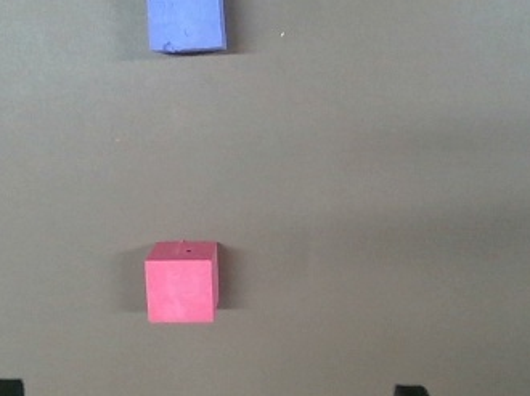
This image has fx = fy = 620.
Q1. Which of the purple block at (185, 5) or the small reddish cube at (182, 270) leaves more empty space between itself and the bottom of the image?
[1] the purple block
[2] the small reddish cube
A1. 1

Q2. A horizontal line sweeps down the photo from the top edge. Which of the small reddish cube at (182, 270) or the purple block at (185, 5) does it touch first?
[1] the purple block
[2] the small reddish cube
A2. 1

